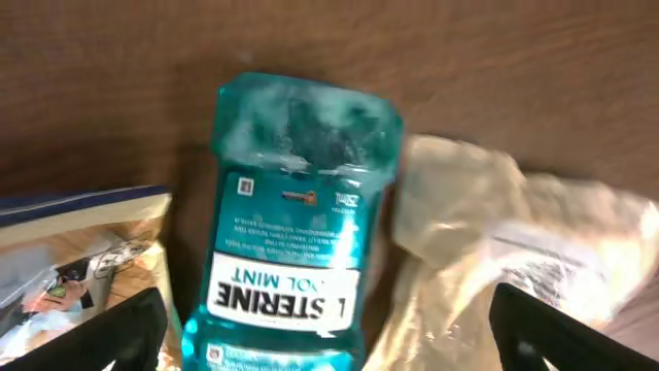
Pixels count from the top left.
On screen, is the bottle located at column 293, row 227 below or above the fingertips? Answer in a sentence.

The bottle located at column 293, row 227 appears above the fingertips in the frame.

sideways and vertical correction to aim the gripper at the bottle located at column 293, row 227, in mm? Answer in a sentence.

The move is 12 mm left and 5 mm up.

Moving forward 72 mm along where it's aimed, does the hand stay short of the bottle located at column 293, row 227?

No

